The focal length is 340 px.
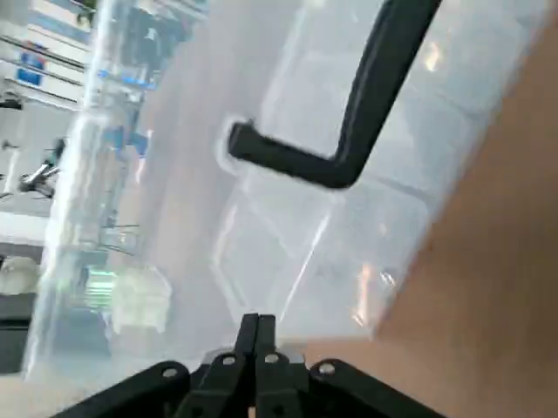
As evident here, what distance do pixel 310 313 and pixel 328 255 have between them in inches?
1.56

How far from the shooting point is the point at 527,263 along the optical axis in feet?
0.564

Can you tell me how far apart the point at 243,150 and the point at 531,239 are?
154mm

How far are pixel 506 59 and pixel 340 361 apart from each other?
205mm

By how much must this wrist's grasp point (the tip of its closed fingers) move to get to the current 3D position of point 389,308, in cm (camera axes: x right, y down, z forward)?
(8.6, 1.5, 8.3)

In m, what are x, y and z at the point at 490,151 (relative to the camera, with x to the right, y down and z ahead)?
(0.125, -0.036, 0.200)

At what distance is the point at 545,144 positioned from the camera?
17.6 cm

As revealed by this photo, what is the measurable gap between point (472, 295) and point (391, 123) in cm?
13.2

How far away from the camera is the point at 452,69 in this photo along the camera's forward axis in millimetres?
230

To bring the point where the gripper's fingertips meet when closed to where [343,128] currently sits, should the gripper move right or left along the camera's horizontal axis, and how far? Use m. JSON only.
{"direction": "right", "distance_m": 0.032}

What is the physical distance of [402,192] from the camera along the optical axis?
0.765 ft

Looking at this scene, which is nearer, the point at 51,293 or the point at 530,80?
the point at 530,80

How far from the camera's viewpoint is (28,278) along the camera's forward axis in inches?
49.08

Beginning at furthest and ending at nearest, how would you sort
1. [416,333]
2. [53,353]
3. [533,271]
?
[53,353] > [416,333] > [533,271]

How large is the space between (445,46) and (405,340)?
20.7 cm

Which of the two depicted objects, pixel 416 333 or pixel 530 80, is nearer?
pixel 530 80

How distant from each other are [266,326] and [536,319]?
5.30 inches

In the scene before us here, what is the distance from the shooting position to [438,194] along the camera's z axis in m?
0.222

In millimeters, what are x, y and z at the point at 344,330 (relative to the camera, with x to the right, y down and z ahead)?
(46, 86, 241)

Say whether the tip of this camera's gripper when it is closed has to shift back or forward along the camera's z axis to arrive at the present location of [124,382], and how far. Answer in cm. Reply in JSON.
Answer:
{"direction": "back", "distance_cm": 5.7}

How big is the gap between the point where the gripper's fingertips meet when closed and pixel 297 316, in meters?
0.066

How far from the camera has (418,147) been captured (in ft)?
0.768

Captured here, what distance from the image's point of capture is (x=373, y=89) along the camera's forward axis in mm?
111

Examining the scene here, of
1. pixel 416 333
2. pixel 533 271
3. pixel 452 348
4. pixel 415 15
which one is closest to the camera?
pixel 415 15

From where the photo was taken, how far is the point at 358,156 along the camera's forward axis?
0.413 ft

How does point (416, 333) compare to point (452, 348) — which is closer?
point (452, 348)

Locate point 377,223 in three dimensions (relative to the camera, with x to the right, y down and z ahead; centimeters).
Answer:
(6.7, 0.9, 23.4)
